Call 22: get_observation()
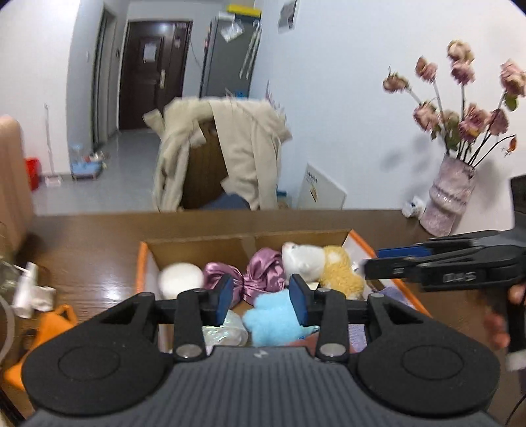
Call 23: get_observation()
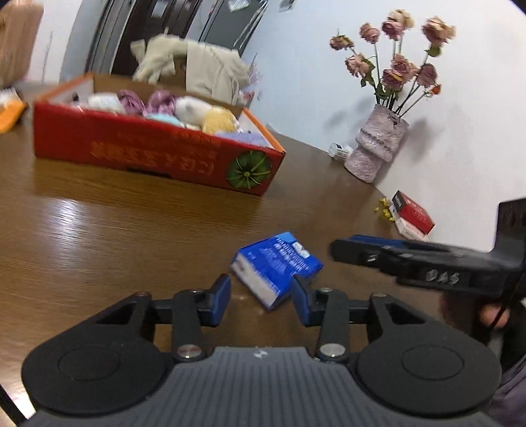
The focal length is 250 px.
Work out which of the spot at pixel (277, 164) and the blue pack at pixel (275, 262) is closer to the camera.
the blue pack at pixel (275, 262)

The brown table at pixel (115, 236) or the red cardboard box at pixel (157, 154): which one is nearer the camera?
the brown table

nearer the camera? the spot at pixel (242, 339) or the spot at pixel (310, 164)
the spot at pixel (242, 339)

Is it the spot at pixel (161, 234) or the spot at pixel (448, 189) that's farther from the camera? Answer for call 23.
the spot at pixel (448, 189)

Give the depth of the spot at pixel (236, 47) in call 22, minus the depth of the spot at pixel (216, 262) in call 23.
202.9 centimeters

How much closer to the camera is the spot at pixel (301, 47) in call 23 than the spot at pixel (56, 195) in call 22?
41.0 centimeters

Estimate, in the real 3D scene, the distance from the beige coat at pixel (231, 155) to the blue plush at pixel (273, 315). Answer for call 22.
approximately 79.1 centimeters

